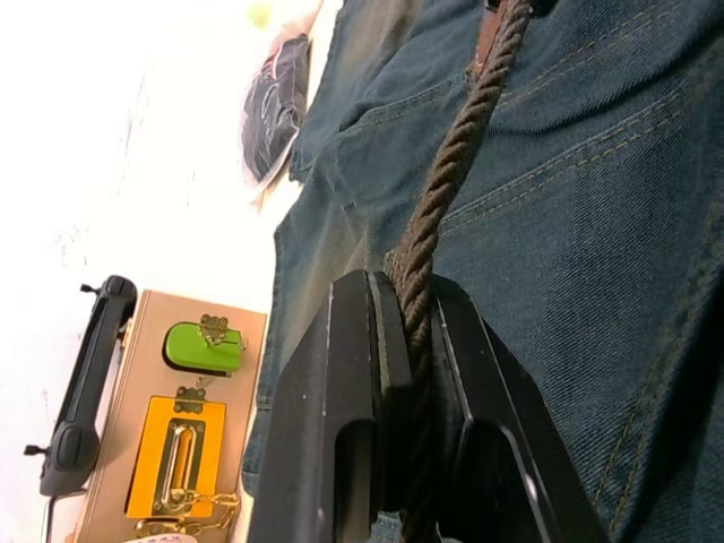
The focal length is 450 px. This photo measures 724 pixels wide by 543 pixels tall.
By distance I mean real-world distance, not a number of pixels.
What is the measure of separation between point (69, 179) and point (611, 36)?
0.585 metres

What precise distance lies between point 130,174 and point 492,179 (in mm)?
515

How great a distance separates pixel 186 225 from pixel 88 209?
0.113 metres

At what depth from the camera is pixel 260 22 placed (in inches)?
24.99

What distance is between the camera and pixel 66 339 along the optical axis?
0.496m

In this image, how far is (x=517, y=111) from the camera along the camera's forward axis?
0.196 m

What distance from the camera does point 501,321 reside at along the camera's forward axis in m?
0.177

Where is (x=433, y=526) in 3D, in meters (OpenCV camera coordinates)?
(0.011, 0.036, 0.061)

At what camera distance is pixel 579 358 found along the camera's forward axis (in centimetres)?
13.9

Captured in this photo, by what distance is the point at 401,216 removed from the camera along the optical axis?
0.887 feet

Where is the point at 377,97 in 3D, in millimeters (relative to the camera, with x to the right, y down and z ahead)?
(14, -120, 311)

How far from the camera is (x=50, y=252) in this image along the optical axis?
0.513m

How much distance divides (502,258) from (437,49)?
15.3 centimetres

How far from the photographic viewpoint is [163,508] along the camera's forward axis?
38.4cm

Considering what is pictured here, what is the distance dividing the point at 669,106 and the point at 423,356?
131mm

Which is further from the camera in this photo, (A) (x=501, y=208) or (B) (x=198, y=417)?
(B) (x=198, y=417)

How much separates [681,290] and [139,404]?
0.430 meters

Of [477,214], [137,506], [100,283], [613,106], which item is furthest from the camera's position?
[100,283]

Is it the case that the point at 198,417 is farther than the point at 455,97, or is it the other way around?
the point at 198,417

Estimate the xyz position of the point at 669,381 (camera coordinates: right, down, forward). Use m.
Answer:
(0.082, 0.030, 0.115)

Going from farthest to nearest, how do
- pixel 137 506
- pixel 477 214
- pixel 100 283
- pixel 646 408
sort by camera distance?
1. pixel 100 283
2. pixel 137 506
3. pixel 477 214
4. pixel 646 408

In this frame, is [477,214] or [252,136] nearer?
[477,214]

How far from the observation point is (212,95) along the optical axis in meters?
0.631
